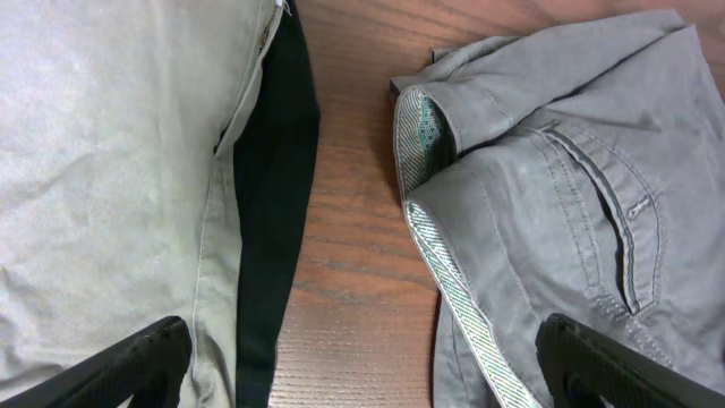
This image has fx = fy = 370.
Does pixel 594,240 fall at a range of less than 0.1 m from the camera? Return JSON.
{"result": false}
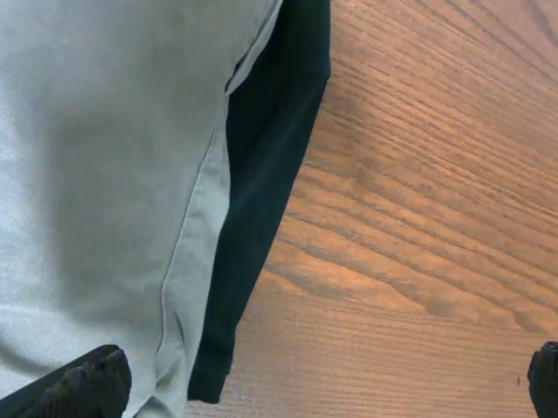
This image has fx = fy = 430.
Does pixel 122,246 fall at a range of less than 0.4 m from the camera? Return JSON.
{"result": true}
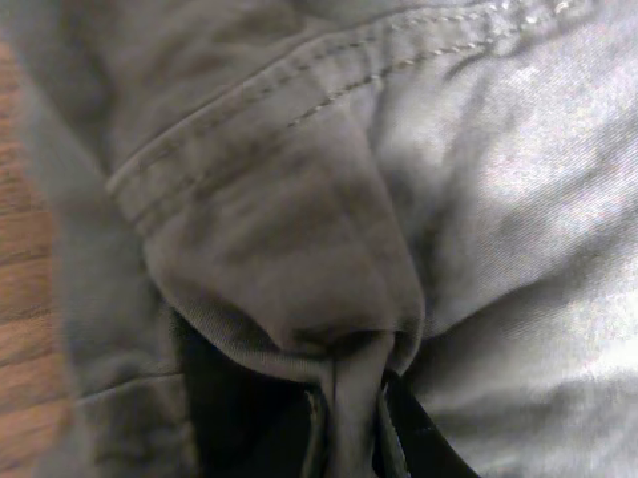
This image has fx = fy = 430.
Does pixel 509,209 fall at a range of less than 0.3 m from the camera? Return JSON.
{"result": true}
